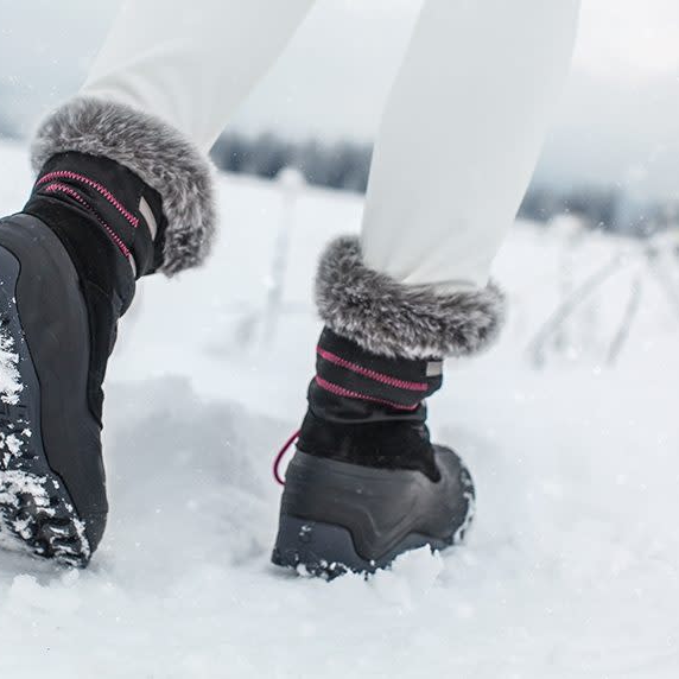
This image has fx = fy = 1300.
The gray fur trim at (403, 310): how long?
Approx. 14.3 centimeters.

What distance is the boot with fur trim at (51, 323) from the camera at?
Approx. 88.9 centimeters.

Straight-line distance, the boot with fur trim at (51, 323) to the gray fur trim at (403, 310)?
Approx. 26.9 centimeters.

